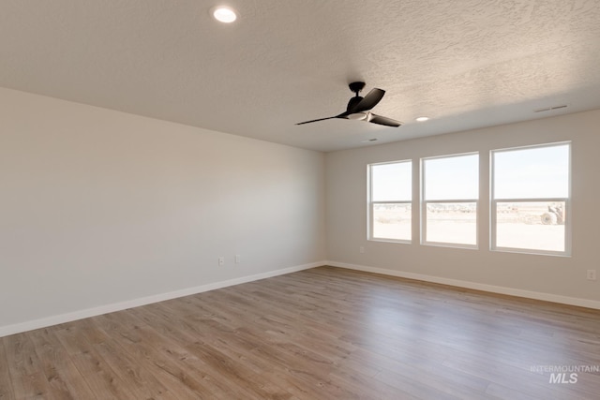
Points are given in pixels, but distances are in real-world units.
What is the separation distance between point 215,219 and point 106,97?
219 centimetres

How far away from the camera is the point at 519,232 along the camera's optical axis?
4367 mm

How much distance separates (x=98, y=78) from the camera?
112 inches

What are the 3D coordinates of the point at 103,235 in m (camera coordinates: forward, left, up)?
(3.70, 2.41, -0.44)

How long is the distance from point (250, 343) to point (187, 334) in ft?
2.31

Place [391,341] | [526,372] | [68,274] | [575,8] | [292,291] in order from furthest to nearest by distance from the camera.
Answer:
[292,291]
[68,274]
[391,341]
[526,372]
[575,8]

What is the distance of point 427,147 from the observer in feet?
17.1

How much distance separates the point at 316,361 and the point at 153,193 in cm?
305

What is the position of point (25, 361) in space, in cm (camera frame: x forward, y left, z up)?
(254, 231, -136)

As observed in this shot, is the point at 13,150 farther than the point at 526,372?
Yes

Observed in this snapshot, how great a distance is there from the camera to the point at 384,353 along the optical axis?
2627 millimetres

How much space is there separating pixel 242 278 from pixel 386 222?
2.90 metres

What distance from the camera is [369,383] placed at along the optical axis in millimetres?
2193

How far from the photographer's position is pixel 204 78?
9.32 ft

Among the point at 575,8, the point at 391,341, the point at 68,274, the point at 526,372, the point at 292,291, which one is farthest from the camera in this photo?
the point at 292,291

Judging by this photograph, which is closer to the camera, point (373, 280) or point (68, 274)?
point (68, 274)

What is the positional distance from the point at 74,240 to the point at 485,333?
4.55m

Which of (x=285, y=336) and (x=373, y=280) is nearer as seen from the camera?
(x=285, y=336)

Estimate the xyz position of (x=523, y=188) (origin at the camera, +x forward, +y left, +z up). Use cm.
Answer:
(432, -320, 16)

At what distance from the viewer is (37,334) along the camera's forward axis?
3051 millimetres

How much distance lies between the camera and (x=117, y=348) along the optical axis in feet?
9.09

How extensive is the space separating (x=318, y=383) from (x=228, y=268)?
306 cm

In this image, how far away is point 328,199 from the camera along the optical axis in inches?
264
